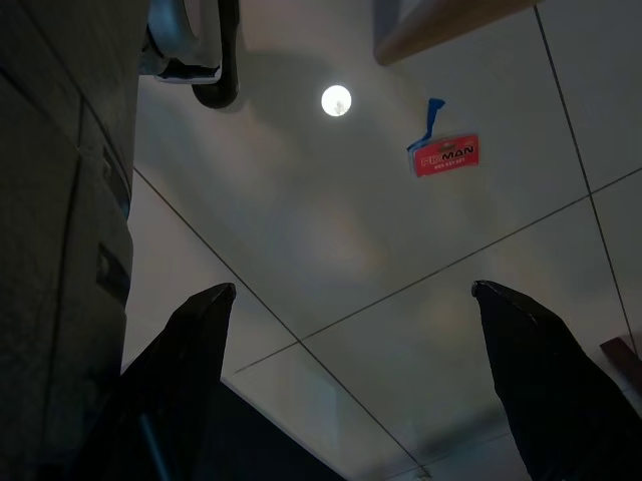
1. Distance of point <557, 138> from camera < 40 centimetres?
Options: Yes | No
No
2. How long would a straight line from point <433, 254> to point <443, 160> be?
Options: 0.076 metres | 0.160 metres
0.160 metres
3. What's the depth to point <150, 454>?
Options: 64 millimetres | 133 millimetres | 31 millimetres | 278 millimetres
64 millimetres
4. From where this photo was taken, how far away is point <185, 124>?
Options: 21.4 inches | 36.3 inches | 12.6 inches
21.4 inches
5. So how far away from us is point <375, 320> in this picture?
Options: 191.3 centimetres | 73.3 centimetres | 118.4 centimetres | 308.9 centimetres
73.3 centimetres
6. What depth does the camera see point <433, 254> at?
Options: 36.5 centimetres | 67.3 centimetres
67.3 centimetres
